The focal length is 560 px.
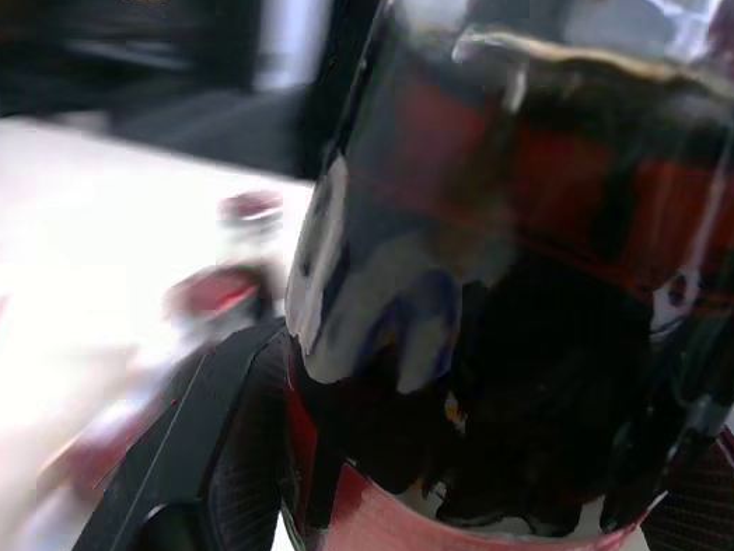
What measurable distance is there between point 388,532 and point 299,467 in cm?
1.4

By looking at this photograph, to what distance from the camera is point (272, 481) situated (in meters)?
0.074

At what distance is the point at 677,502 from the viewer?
0.068 meters

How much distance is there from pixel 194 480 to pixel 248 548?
1.5 cm

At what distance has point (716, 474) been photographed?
0.201ft

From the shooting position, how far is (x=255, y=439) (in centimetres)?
6.9

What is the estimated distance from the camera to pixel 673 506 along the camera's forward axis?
0.225ft

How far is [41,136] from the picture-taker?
83.5 cm

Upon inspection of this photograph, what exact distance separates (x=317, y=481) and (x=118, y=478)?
2.2cm

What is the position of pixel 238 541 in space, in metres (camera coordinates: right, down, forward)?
(-0.015, 0.031, 0.063)

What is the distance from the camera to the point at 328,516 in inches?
2.64

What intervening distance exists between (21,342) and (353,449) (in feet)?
1.417

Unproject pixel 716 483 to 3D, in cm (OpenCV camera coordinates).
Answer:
(4.1, 2.4, 6.1)

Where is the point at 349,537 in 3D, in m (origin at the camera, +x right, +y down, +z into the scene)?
(-0.002, 0.032, 0.066)

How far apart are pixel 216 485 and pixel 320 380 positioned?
0.016 m

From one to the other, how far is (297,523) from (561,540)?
0.034 meters

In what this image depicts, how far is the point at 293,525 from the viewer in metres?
0.075

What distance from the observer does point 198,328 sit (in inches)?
8.99
